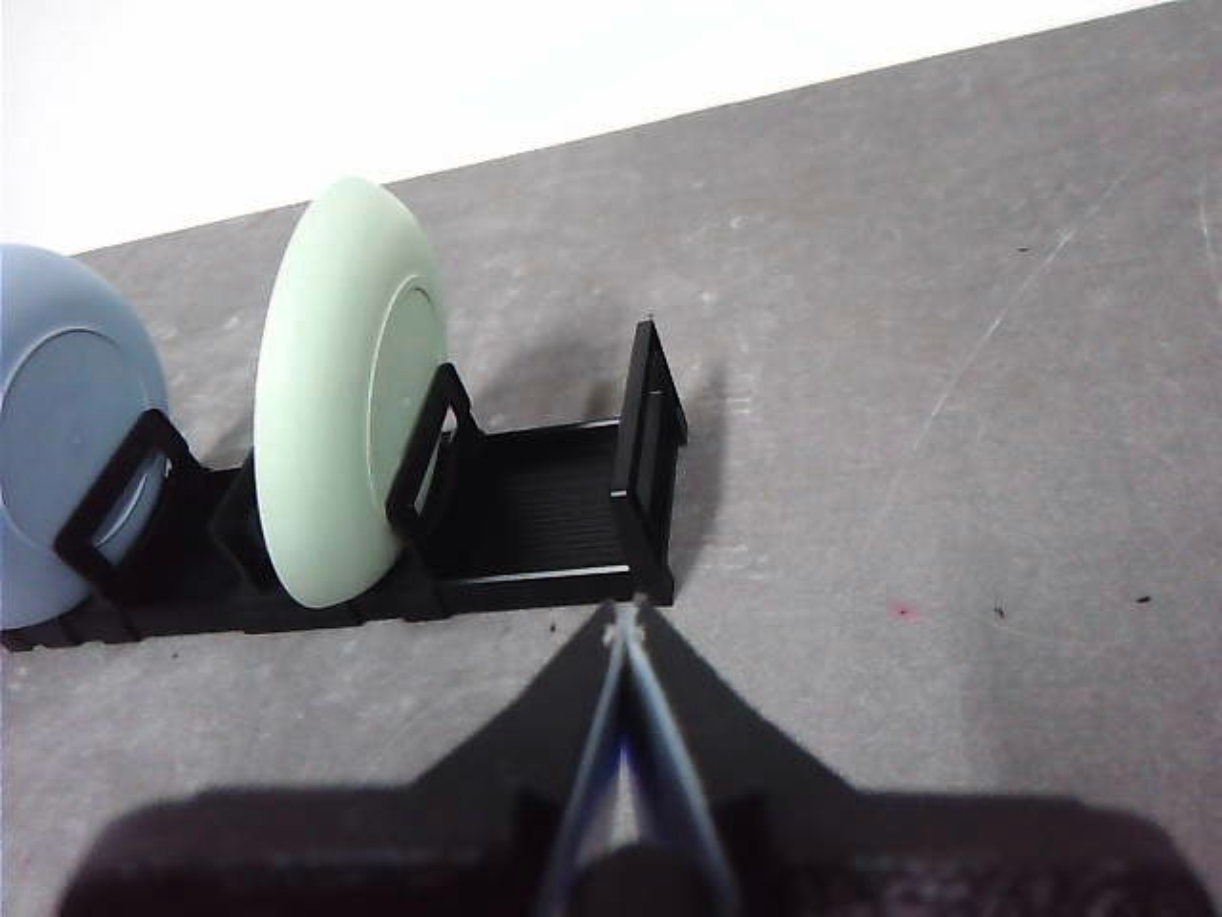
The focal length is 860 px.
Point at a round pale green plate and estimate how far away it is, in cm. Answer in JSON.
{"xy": [354, 333], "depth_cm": 33.3}
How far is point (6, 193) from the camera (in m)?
0.887
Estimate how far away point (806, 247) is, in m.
0.566
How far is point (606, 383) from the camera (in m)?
0.528
